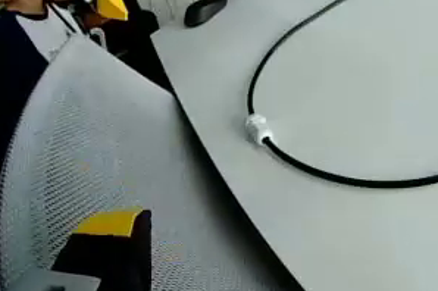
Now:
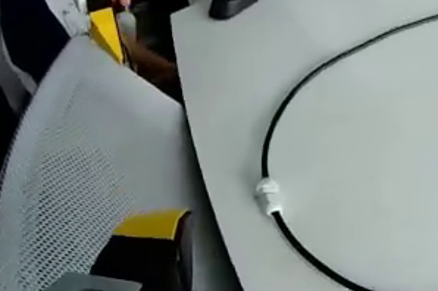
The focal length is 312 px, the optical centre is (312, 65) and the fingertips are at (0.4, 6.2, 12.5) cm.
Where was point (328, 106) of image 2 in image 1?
[301, 58]
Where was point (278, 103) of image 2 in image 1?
[256, 65]
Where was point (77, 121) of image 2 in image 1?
[74, 108]
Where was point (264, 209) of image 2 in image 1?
[255, 139]
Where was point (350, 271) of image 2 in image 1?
[345, 169]
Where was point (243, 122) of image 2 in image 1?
[227, 86]
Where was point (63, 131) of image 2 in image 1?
[62, 119]
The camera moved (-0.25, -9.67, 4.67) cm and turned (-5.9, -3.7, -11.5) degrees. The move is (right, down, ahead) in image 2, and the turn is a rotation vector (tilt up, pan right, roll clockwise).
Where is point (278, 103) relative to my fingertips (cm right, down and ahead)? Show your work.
In image 1: (256, 65)
Lens distortion: small
Corrected for the turn = (256, 65) rotated by (5.9, 3.7, 11.5) degrees = (280, 24)
Disparity in y = 24 - 103 = -79 px
Pixels from centre = 24 - 65 = -41 px
Depth = (focal length * move down - pixels from centre * move ahead) / disparity = (312 * (-9.67) - (-41) * 4.67) / (-79) = (-3017.04 - (-191.47)) / (-79) = -2825.57 / (-79) = 35.8 cm
Right of the camera = (x - centre x) * depth / focal length = (278 - 312) * 35.8 / 312 = -3.9 cm
Down from the camera = (y - centre y) * depth / focal length = (103 - 65) * 35.8 / 312 = 4.4 cm
Offset = (right, down, depth) - fingertips = (-3.9, 4.4, 35.8) - (0.4, 6.2, 12.5) = (-4.3, -1.8, 23.3) cm
Between the fingers? no
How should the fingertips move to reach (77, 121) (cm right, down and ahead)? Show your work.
In image 1: (74, 108)
Lens distortion: too large to triangulate
Depth by eye ~ 22.0 cm
Right of the camera ~ -21.3 cm
Down from the camera ~ 5.0 cm
Offset = (right, down, depth) - fingertips = (-21.3, 5.0, 22.0) - (0.4, 6.2, 12.5) = (-21.7, -1.2, 9.5) cm
Between the fingers? no
